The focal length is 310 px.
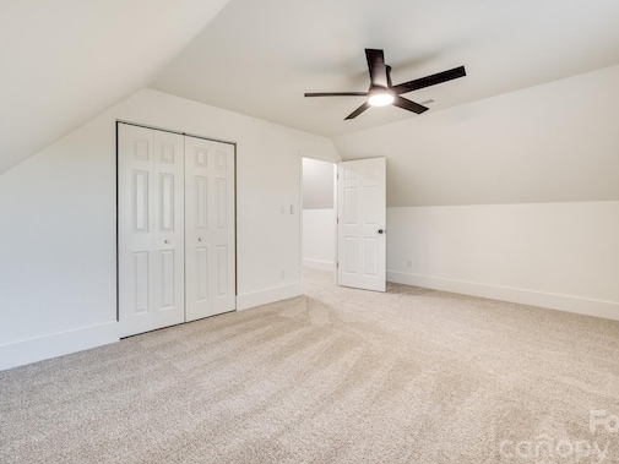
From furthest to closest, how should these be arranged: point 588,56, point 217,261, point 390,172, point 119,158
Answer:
point 390,172 → point 217,261 → point 119,158 → point 588,56

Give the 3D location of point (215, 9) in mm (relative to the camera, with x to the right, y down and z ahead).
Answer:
(-541, -1292, 1781)

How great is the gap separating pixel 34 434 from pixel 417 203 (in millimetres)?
4897

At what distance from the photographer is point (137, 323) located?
3.18 meters

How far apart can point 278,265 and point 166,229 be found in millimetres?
1570

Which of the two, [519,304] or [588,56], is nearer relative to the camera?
[588,56]

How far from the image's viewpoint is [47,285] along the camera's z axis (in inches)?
107

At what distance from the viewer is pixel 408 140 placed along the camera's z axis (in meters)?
4.21

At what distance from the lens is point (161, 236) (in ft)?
10.8

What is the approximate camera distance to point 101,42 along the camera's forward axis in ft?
4.50

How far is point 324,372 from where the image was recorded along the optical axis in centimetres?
237

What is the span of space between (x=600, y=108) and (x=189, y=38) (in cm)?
364

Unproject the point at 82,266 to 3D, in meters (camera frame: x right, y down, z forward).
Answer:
(-2.00, 0.30, 2.87)

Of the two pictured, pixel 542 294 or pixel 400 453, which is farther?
pixel 542 294

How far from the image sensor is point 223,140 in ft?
12.3

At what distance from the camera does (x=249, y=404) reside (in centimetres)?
202

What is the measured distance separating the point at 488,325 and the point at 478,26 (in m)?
2.84

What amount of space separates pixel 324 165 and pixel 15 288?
15.2 feet

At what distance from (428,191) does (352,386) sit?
136 inches

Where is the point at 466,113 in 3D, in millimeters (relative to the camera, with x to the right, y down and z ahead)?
(1818, -1374, 3458)

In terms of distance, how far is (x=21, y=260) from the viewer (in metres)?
2.60

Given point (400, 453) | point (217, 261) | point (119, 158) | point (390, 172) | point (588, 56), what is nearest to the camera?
point (400, 453)

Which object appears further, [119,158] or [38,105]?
[119,158]
